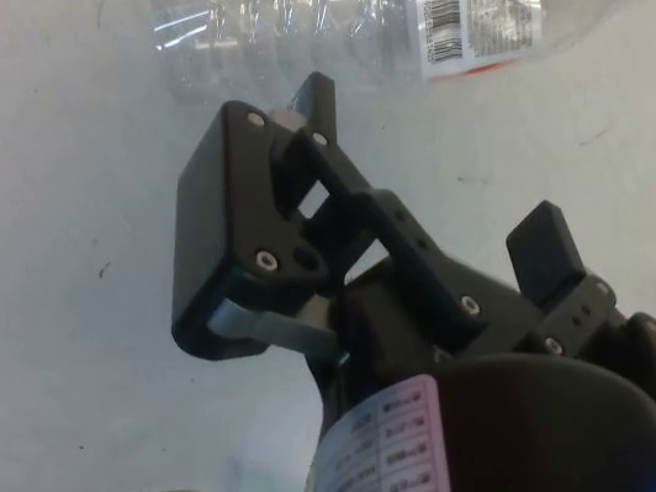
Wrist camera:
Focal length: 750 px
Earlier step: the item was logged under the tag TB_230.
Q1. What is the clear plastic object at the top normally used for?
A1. It is normally used for holding drinks such as water.

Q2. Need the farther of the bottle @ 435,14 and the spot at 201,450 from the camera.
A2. The spot at 201,450.

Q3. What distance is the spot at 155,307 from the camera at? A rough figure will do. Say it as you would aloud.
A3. Forty-nine centimetres.

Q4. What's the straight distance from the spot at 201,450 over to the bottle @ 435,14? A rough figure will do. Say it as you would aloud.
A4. Forty-four centimetres.

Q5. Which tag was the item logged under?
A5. The item was logged under the tag TB_230.

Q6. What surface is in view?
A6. A plain, pale surface with small dark marks

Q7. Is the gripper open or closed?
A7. Open

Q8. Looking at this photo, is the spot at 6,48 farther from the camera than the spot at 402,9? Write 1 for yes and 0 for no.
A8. 1

